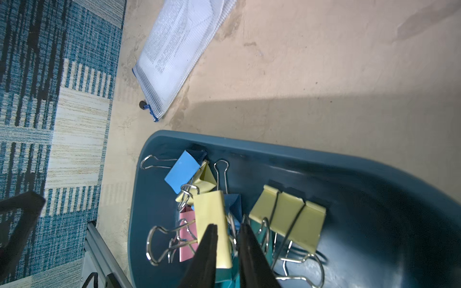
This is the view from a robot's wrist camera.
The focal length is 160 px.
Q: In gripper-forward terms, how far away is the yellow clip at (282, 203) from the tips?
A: 1.5 inches
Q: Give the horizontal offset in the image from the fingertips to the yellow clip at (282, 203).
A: right by 1.8 inches
